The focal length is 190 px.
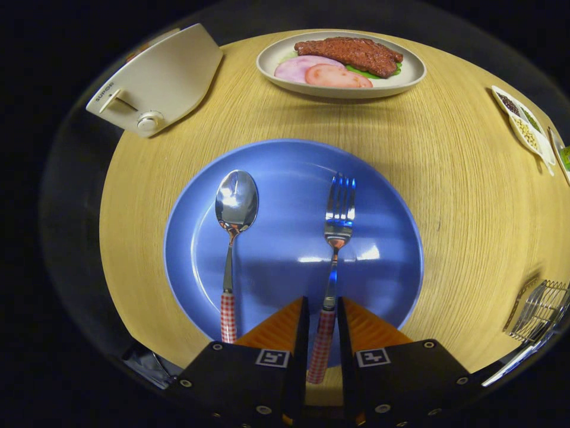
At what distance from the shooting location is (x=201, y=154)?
18.6 centimetres

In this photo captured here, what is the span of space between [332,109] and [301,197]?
0.11 meters

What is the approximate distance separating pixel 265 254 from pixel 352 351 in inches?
4.13

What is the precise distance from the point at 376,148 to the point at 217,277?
18.8cm

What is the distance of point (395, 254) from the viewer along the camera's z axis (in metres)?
0.12

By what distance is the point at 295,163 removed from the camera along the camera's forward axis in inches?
5.74

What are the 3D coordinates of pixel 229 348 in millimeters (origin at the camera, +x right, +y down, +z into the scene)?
(-31, 70, 68)

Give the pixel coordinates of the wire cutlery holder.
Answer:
(541,309)

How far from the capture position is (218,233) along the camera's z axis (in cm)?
16.0

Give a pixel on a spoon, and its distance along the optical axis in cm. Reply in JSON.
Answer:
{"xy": [235, 205], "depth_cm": 15.2}

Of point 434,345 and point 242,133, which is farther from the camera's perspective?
point 242,133

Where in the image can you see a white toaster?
(161, 80)

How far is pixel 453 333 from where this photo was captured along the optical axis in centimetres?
10.1

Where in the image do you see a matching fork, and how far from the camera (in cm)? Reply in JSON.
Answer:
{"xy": [339, 208], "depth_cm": 13.7}

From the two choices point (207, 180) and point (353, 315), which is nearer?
point (353, 315)

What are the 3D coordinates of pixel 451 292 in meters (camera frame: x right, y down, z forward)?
(0.143, 0.080, 0.111)

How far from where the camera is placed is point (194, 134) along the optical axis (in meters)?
0.19

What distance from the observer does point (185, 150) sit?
0.633 ft

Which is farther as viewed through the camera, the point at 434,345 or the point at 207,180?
the point at 207,180

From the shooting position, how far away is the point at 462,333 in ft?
0.32

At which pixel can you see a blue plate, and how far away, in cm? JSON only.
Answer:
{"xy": [294, 160], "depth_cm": 14.5}

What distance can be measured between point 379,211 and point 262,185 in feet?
0.30
